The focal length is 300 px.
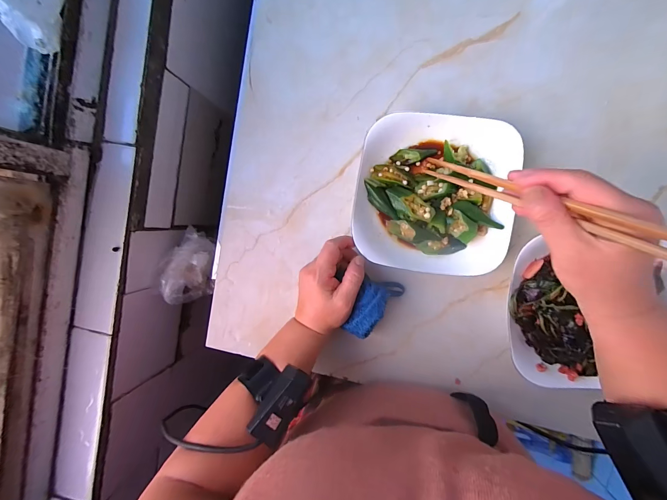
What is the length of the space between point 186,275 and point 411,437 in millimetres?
355

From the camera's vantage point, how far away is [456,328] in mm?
390

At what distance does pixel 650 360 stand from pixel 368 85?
1.223 ft

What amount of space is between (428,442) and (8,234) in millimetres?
427

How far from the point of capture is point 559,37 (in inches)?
13.54

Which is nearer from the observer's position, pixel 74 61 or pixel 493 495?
pixel 493 495

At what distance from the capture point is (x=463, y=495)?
0.603 feet

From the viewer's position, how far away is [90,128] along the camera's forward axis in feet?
1.153

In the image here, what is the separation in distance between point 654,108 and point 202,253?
583 mm

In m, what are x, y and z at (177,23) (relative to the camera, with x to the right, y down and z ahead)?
(-0.198, -0.288, 0.382)

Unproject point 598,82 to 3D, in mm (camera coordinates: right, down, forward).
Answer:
(302, -191, 341)

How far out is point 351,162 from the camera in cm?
39.0

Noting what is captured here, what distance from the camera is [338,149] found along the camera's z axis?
1.279ft

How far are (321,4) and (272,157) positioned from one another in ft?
0.640

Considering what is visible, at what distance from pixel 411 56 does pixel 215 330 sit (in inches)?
17.54

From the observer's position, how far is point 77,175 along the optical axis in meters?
0.346

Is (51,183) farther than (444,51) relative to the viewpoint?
No

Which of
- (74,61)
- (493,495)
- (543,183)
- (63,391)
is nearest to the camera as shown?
(493,495)

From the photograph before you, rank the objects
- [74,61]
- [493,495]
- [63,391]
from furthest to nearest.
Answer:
[63,391] → [74,61] → [493,495]

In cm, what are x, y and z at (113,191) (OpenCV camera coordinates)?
(-28.5, -7.5, 38.9)

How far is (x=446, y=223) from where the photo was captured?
1.180 ft

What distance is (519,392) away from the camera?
0.399 metres
